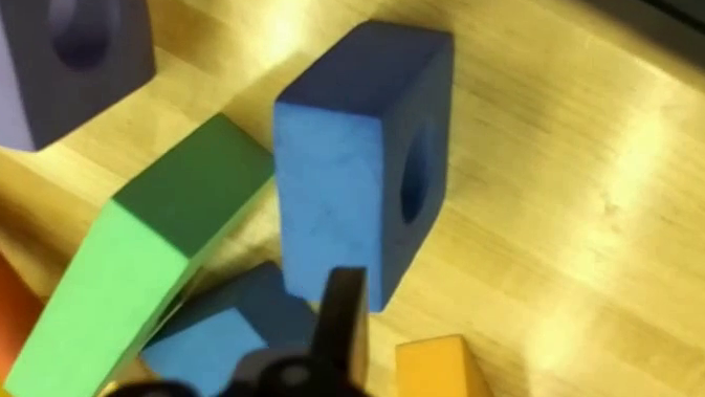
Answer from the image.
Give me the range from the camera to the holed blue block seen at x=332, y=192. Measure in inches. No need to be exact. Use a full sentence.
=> Along the camera's viewing axis, the holed blue block seen at x=332, y=192 is 9 inches out.
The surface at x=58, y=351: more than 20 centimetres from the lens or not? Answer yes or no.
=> Yes
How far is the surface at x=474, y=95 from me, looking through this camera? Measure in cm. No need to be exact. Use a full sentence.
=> The z-distance from the camera to the surface at x=474, y=95 is 29 centimetres.
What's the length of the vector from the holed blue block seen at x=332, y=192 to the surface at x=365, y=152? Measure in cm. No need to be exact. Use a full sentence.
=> The holed blue block seen at x=332, y=192 and the surface at x=365, y=152 sit about 2 centimetres from each other.
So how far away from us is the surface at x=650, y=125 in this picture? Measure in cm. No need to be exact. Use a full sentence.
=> Along the camera's viewing axis, the surface at x=650, y=125 is 27 centimetres out.
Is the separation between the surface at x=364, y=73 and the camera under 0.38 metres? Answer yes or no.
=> Yes
